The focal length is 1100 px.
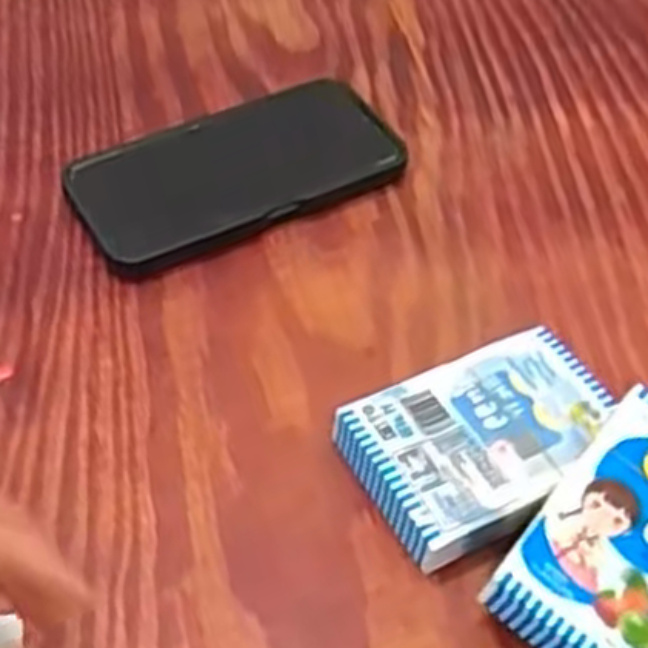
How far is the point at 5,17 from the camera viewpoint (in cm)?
64.9

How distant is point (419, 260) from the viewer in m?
0.54

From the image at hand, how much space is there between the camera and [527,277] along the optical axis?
1.758 feet

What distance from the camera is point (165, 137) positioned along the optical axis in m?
0.56

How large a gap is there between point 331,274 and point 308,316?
0.099 ft

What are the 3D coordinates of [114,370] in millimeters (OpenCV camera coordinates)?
(-92, 20, 482)

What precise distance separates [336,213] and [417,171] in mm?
58

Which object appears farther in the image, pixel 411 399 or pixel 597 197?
pixel 597 197

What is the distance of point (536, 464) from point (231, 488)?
0.12m

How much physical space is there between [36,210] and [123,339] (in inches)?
3.87

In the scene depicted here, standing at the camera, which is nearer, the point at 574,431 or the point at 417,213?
the point at 574,431

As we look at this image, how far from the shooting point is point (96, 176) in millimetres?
547

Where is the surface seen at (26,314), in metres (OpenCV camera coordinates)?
(-0.137, -0.004, 0.497)

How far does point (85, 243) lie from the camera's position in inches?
20.82

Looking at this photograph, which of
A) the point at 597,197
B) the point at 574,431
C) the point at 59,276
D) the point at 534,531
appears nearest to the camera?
the point at 534,531

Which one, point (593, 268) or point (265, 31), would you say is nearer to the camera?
point (593, 268)

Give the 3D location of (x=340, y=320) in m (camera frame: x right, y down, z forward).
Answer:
(0.007, -0.002, 0.508)

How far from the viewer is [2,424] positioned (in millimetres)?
458

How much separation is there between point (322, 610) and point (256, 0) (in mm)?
402

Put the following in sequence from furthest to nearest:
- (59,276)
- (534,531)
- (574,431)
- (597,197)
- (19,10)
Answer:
(19,10), (597,197), (59,276), (574,431), (534,531)

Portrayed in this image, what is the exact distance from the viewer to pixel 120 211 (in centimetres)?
53.5

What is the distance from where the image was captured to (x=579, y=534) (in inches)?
16.01

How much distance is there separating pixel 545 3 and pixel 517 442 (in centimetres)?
34.4
